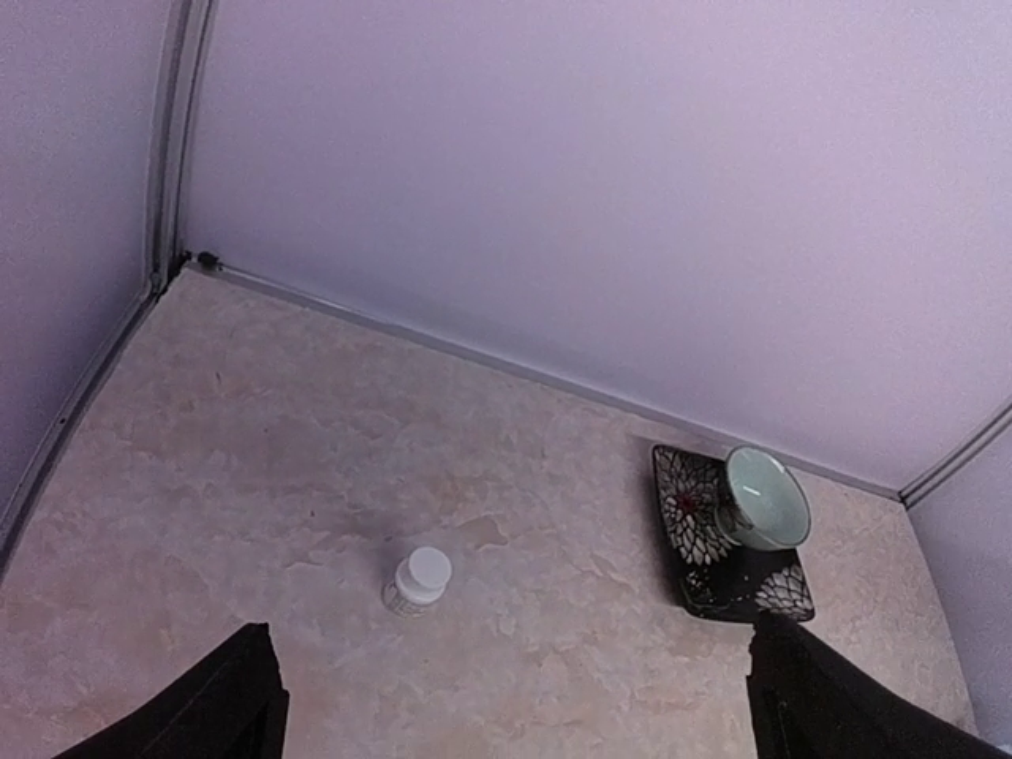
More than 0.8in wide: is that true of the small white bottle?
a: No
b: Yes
b
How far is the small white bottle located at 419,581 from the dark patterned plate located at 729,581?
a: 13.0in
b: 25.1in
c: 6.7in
a
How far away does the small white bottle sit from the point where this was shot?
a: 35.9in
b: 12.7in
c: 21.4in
b
